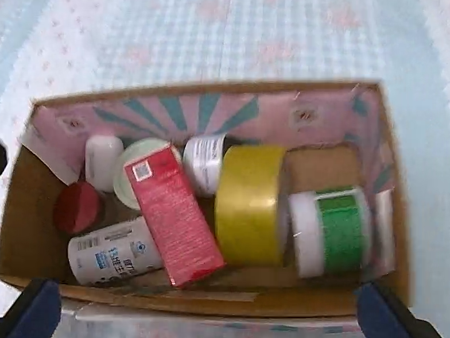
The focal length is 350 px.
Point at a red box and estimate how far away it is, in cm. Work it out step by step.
Location: (177, 226)
Edges: (148, 155), (200, 278)
Size in the image = √((200 - 148)² + (278 - 155)²) = 134 px
Physical size ≈ 10.0 cm
Depth = focal length × physical size / size in the image = 350 × 10.0 / 134 = 26.1 cm
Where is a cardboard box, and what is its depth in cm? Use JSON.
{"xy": [334, 127], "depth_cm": 29.5}
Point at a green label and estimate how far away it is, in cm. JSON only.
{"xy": [340, 215], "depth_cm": 24.1}
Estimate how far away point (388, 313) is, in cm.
8.9
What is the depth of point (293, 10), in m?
0.393
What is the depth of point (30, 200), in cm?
30.1
